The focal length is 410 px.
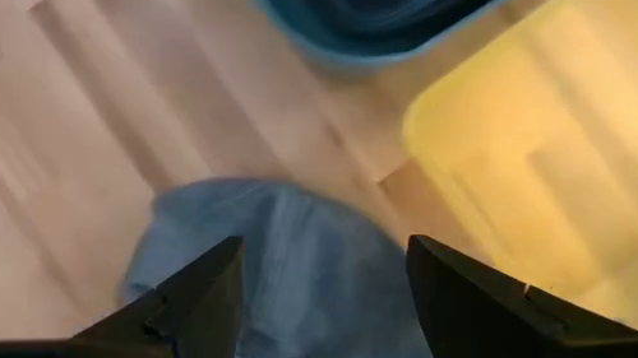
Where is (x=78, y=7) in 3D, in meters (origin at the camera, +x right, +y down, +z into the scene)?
(-0.175, -0.125, 0.287)

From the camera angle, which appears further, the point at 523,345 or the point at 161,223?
the point at 161,223

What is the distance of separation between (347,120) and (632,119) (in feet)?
0.62

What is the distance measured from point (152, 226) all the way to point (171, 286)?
0.672 feet

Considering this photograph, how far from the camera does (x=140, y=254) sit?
268mm

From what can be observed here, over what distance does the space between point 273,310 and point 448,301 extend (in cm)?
21.0

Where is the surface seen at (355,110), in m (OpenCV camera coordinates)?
(0.024, -0.047, 0.287)

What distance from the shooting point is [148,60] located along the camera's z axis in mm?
288

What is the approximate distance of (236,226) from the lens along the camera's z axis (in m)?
0.26

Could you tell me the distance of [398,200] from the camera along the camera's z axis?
0.29 metres

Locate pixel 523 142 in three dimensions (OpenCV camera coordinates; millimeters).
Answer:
(137, -25, 287)

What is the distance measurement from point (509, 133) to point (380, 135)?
8.6 cm

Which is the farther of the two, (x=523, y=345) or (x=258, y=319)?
(x=258, y=319)

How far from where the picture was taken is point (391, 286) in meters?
0.26

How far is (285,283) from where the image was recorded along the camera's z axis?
0.906 ft

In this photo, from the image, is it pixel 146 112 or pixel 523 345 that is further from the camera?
pixel 146 112

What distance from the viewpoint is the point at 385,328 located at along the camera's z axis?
9.71 inches

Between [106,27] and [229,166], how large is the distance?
5.31 inches

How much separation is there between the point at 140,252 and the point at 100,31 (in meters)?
0.16

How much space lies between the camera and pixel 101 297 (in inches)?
11.36

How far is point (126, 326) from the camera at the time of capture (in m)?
0.06
